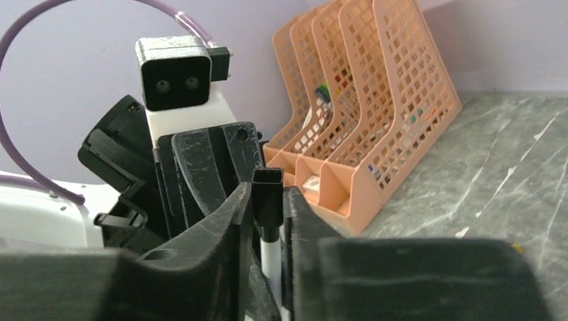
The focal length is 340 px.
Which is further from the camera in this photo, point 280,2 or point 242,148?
point 280,2

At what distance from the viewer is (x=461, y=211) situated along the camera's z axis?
1.536 feet

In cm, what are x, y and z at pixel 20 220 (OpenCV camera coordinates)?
(-24.8, 5.7, 32.0)

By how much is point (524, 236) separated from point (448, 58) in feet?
1.310

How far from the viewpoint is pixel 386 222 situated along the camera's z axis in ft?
1.750

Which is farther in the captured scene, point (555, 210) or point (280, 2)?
point (280, 2)

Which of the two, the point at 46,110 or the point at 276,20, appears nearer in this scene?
the point at 46,110

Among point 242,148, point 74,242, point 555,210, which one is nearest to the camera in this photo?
point 242,148

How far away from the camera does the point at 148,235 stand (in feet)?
1.009

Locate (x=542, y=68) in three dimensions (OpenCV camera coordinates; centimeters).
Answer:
(41.8, -14.9, 54.2)

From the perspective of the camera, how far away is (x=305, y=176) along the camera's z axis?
674 mm

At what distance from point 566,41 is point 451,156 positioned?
0.746 feet

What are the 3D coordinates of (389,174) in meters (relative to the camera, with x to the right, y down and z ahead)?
(0.174, 0.023, 0.566)

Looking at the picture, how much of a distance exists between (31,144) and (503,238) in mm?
798

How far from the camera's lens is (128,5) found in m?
0.679

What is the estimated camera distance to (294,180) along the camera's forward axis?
675mm

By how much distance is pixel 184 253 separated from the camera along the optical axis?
79 millimetres

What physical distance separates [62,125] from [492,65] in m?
0.824

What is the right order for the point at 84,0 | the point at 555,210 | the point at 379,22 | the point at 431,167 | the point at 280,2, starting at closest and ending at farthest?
the point at 555,210, the point at 379,22, the point at 431,167, the point at 84,0, the point at 280,2

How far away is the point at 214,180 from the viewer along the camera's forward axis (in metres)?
0.199

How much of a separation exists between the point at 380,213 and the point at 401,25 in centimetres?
30.3

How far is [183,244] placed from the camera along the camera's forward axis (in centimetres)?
8.6

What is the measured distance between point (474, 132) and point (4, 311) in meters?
0.643
